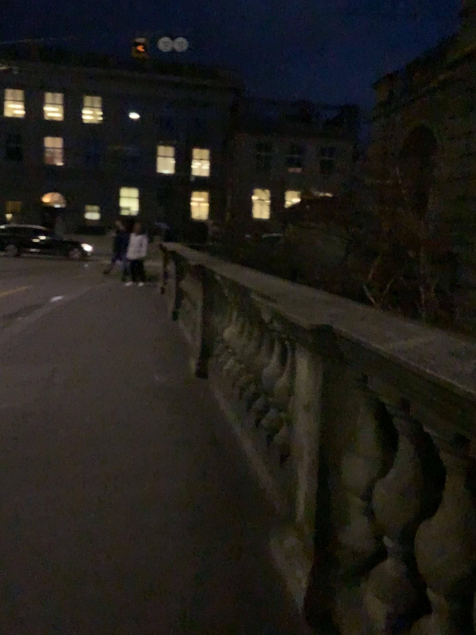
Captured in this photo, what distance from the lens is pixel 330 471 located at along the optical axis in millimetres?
1847

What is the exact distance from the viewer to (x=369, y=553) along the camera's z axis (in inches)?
69.1

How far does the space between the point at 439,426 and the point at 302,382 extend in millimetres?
641

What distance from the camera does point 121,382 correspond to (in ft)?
15.0

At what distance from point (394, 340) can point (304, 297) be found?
2.39 ft

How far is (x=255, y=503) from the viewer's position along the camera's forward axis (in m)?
2.58

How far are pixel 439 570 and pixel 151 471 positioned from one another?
189 centimetres

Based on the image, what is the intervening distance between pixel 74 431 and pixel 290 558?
75.1 inches

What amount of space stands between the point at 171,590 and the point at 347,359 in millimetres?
1089

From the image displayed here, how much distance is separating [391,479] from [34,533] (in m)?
1.59

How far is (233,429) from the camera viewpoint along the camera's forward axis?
3.44 meters

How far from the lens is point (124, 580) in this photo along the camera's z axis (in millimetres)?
2004

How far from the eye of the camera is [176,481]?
9.19 ft

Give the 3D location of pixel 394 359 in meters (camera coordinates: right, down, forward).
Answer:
(0.37, 0.12, 1.26)

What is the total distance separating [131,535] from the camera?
2291 mm

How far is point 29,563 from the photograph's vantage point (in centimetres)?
210

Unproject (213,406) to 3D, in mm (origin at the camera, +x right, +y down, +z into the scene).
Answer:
(-180, 729, 4031)

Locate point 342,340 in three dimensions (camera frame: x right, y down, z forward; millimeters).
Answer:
(326, 91, 1652)
